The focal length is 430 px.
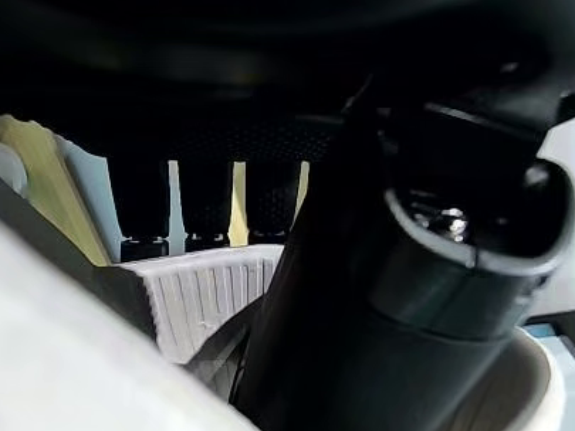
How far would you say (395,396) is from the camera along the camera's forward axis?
0.072 meters

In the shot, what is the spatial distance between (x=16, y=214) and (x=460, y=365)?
8.8 centimetres

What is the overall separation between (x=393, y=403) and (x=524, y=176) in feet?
0.135

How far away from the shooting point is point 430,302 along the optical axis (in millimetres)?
63

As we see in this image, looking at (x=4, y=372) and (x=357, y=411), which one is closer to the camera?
(x=4, y=372)

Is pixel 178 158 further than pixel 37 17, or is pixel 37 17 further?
pixel 178 158

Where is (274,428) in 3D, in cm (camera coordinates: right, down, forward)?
(-0.2, 4.2, 8.2)

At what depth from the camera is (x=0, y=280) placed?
2.26 inches

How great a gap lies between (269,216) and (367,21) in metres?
0.089

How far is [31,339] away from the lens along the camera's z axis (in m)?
0.056

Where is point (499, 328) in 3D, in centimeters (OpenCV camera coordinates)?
(3.2, 1.7, 6.7)

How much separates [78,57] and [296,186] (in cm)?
8.4

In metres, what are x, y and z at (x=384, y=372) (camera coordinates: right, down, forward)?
(0.016, 0.026, 0.070)

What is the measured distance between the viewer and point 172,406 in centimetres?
6.1

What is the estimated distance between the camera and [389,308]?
6.5 centimetres

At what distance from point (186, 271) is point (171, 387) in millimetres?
73

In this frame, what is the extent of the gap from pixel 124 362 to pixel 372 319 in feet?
0.125

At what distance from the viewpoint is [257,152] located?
8.2 cm

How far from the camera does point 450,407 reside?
77 mm

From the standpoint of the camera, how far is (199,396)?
0.065m

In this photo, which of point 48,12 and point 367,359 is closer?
point 48,12
